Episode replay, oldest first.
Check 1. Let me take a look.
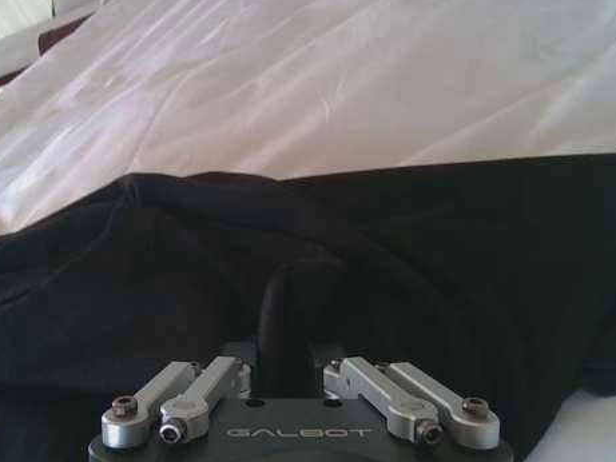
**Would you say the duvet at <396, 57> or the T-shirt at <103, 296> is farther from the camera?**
The farther one is the duvet.

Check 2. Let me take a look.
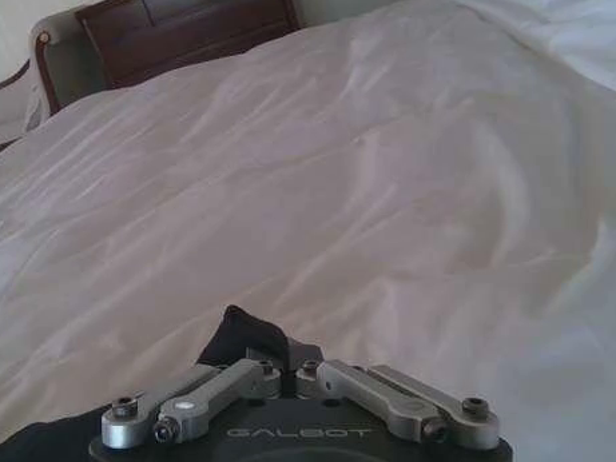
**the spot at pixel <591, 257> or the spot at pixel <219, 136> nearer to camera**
The spot at pixel <591, 257> is the nearer one.

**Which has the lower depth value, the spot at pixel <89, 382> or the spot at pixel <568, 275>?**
The spot at pixel <568, 275> is closer to the camera.

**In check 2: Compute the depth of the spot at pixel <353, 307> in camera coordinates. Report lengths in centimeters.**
It's roughly 38 centimeters from the lens.

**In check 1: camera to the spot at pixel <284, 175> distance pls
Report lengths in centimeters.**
Close to 35 centimeters.

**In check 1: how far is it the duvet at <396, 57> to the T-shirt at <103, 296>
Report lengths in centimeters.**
Approximately 29 centimeters.

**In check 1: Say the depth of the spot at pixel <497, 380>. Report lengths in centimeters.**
Its depth is about 20 centimeters.

